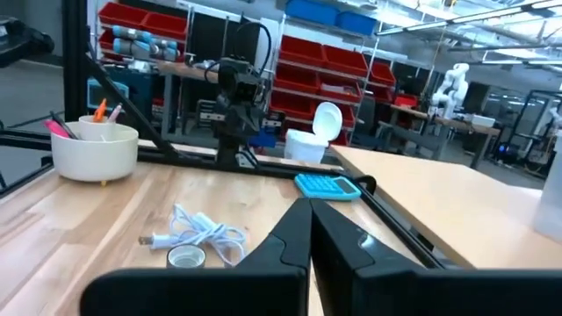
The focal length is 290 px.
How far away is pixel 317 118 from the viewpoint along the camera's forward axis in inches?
113.32

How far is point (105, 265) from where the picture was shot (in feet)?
1.209

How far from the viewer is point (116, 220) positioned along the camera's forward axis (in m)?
0.465

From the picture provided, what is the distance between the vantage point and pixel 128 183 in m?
0.598

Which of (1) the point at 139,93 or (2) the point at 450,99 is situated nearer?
(1) the point at 139,93

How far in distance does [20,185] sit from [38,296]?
307 millimetres

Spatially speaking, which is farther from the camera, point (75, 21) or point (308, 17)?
point (308, 17)

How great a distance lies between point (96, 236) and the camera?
41.8cm

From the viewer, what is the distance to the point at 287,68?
138.14 inches

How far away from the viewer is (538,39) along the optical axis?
4.802m

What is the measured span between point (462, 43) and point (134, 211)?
20.383 feet

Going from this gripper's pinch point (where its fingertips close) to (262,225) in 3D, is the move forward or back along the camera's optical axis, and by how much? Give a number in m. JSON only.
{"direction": "forward", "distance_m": 0.430}

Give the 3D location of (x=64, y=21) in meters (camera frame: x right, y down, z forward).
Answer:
(-0.463, -0.292, 0.594)

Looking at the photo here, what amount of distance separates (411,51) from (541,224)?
510.9 cm

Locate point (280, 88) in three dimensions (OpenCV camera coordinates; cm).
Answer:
(-4.2, -87.6, 346.9)

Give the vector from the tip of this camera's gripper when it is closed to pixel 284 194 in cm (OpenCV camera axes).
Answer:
(-0.8, 6.5, 58.6)

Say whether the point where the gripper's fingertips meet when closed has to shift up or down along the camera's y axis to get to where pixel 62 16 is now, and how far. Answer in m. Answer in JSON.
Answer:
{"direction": "up", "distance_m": 0.321}

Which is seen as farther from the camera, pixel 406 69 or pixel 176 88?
pixel 406 69

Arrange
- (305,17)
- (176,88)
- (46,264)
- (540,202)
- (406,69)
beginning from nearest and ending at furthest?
(46,264)
(540,202)
(176,88)
(305,17)
(406,69)

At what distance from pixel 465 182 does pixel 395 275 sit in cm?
129.7

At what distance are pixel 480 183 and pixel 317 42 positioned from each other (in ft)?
9.323

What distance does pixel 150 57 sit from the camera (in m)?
2.511

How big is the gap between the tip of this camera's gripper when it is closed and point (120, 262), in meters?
0.374

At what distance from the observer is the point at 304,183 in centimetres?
73.0

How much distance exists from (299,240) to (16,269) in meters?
0.430

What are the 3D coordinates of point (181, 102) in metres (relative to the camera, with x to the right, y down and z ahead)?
(-1.076, -0.606, 2.975)

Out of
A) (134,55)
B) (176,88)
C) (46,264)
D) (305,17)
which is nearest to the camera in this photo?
(46,264)
